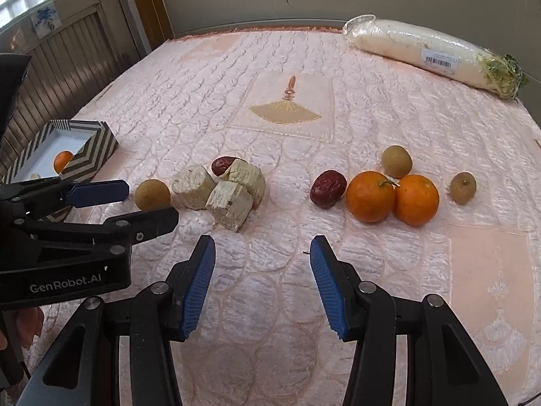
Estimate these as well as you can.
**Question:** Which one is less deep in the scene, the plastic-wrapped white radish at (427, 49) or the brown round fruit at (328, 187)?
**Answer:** I'd say the brown round fruit.

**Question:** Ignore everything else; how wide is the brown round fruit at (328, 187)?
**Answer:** Maybe 21 millimetres.

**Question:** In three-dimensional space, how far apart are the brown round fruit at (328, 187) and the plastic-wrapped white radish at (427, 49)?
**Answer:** They're about 291 millimetres apart.

